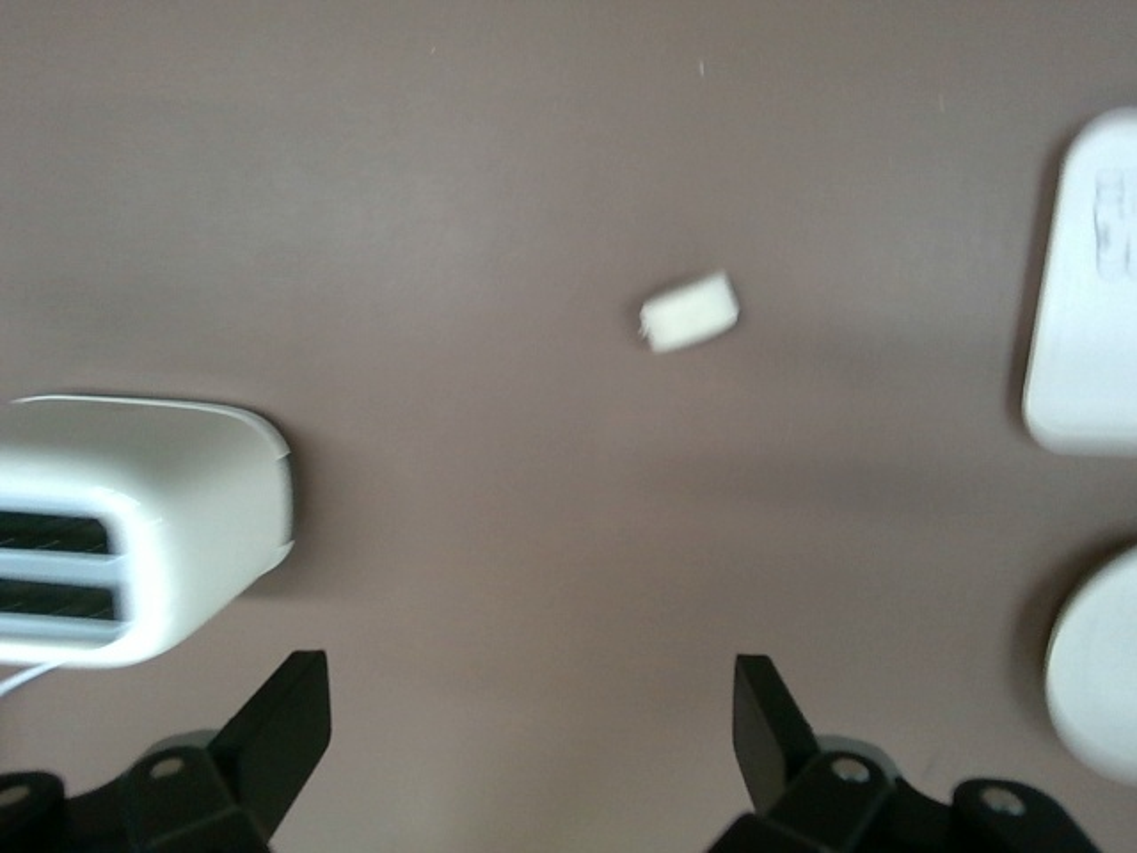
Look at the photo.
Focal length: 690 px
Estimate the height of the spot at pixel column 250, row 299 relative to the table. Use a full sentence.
Measured up from the table, the spot at pixel column 250, row 299 is at 0.000 m.

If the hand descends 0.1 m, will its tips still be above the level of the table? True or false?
True

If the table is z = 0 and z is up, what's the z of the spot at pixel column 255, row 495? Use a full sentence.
The spot at pixel column 255, row 495 is 0.063 m above the table.

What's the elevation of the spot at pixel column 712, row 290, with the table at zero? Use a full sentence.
The spot at pixel column 712, row 290 is 0.028 m above the table.

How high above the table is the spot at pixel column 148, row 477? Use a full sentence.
Measured up from the table, the spot at pixel column 148, row 477 is at 0.144 m.

